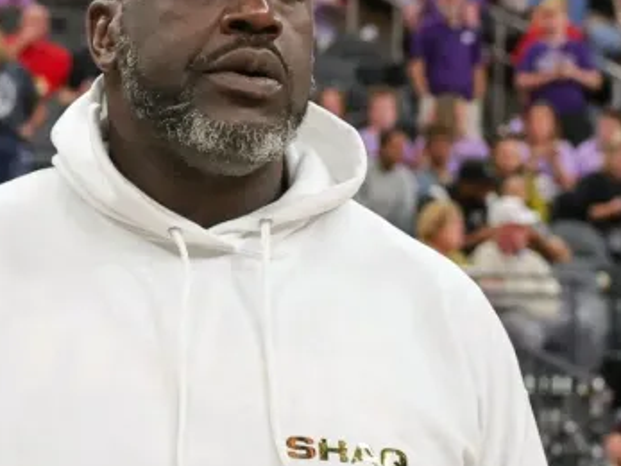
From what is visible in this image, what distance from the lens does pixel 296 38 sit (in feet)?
14.1

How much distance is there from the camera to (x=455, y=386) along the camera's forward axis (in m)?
4.35

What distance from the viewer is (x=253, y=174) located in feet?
14.8

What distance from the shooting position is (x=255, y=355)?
14.0 ft

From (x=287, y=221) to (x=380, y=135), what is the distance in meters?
14.0

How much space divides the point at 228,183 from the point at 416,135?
14929mm

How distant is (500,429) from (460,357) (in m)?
0.09

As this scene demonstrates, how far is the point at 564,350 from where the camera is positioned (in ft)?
54.2

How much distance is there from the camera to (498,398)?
14.4 ft

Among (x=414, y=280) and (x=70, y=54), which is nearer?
(x=414, y=280)

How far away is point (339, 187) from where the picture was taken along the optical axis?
4.52m

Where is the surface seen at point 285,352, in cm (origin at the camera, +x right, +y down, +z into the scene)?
(-3, 13, 429)

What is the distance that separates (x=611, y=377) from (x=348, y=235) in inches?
470

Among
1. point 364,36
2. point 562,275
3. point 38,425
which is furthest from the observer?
point 364,36

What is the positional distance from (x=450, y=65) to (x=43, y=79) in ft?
7.65

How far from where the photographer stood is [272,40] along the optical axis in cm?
424

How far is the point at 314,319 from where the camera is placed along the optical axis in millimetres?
4366

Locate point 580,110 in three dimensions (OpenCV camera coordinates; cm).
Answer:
(136, -62, 2037)

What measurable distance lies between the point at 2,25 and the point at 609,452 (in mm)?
6128

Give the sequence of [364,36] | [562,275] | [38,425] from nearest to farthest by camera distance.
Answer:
[38,425]
[562,275]
[364,36]

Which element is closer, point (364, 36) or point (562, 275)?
point (562, 275)

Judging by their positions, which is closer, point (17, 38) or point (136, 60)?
point (136, 60)

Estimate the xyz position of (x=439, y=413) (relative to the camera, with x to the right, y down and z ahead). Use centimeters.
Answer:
(14, 19, 428)
